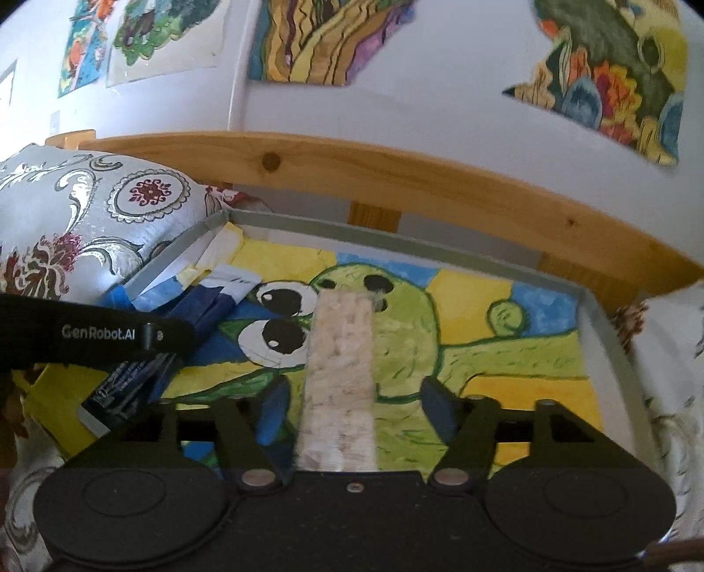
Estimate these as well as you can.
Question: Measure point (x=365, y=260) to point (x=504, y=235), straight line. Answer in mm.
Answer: About 126 mm, straight-line.

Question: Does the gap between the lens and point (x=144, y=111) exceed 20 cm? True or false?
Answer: True.

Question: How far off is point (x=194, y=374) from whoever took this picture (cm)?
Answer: Roughly 18.4 cm from the viewpoint.

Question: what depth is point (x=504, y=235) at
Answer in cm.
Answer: Approximately 26.6 cm.

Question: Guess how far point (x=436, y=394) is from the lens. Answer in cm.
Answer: The camera is 10.9 cm from point (x=436, y=394).

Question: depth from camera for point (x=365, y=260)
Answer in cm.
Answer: Its depth is about 28.3 cm.

